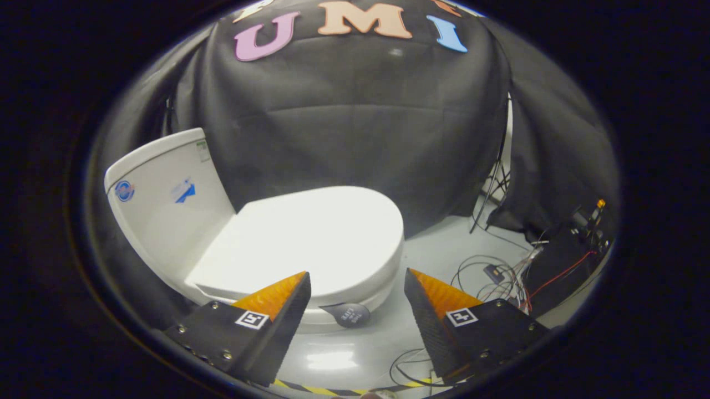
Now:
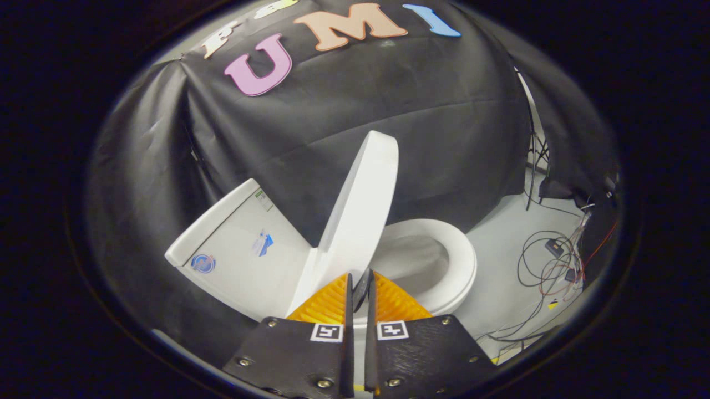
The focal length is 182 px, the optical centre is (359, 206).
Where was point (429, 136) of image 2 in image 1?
[386, 132]
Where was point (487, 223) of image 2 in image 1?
[424, 236]
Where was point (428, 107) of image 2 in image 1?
[395, 104]
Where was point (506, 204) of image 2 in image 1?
[449, 223]
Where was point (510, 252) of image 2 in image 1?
[442, 268]
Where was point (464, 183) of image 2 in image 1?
[408, 187]
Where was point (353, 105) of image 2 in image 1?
[324, 86]
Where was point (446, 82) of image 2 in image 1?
[424, 87]
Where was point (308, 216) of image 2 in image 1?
[243, 187]
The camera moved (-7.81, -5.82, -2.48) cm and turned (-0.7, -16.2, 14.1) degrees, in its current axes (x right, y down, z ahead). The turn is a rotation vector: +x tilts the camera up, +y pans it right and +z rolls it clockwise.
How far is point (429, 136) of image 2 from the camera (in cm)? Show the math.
Same point in image 1: (386, 132)
Lens distortion: too large to triangulate
Depth by eye ≈ 61.3 cm
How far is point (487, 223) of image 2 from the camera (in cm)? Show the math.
Same point in image 1: (424, 236)
Lens distortion: too large to triangulate
Depth by eye ≈ 82.8 cm
